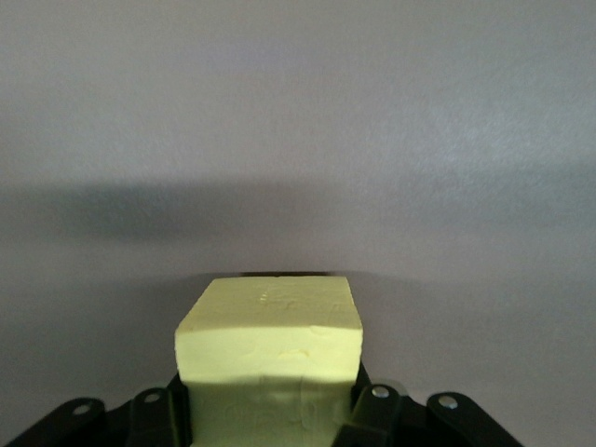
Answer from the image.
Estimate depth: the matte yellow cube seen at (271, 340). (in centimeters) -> It's about 11.2 centimeters away.
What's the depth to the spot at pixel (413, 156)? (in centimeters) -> Roughly 17.5 centimeters from the viewpoint.
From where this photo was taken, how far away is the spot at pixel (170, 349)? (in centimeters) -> The depth is 19.5 centimeters.
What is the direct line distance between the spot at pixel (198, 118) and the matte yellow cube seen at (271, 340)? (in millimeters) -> roughly 117 millimeters
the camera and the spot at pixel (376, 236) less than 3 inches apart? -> no
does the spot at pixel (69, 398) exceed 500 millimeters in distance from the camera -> no
